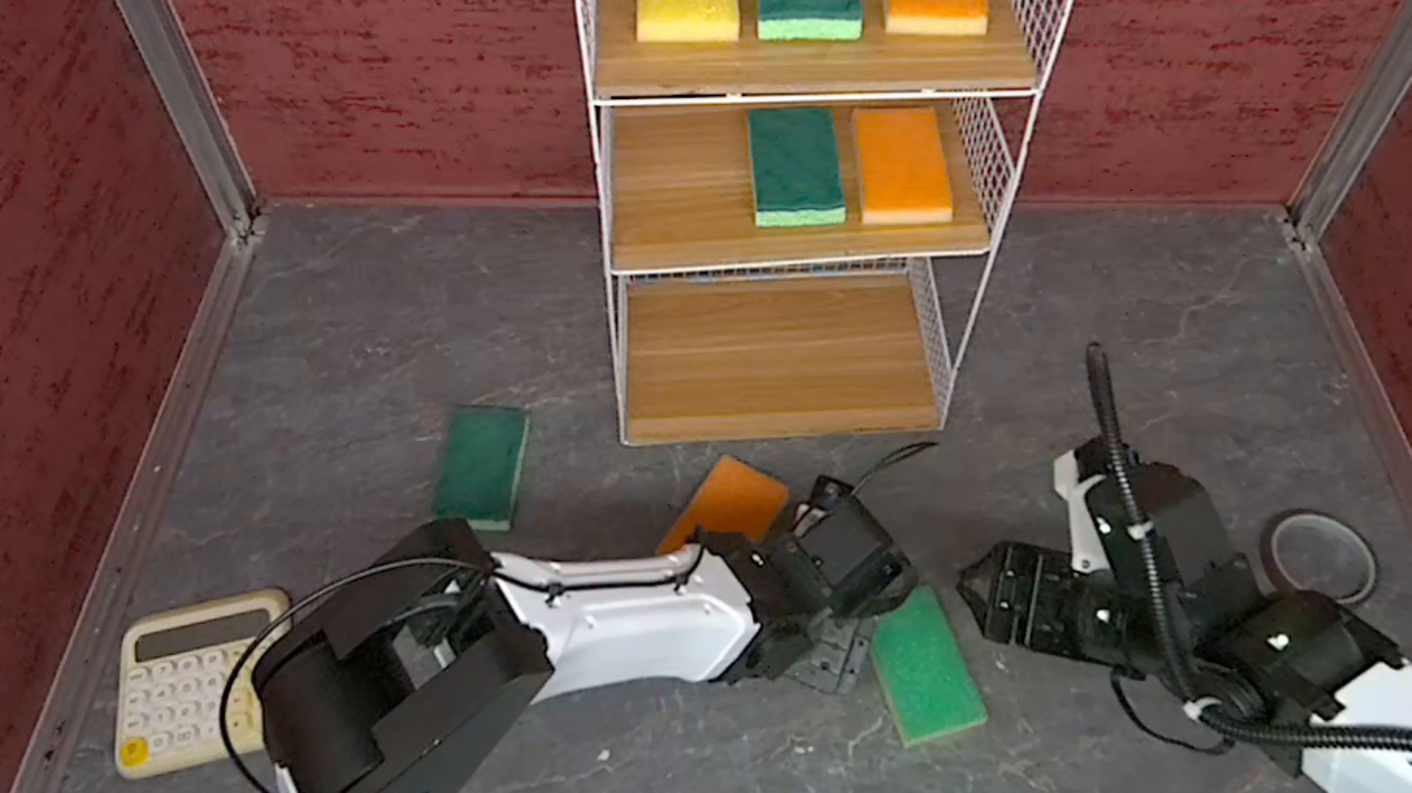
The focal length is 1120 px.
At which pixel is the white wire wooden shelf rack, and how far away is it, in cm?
(821, 61), 75.1 cm
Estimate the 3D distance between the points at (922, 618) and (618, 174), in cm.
44.4
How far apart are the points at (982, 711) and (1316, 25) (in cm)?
72.6
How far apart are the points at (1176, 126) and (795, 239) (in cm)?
54.2
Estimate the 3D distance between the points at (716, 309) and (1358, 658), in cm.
69.1
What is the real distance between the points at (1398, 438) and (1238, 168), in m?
0.324
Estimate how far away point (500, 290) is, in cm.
116.7
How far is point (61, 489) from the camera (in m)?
0.961
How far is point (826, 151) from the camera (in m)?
0.907
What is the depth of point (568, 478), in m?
1.029
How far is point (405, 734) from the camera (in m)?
0.475
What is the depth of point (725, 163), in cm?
92.4
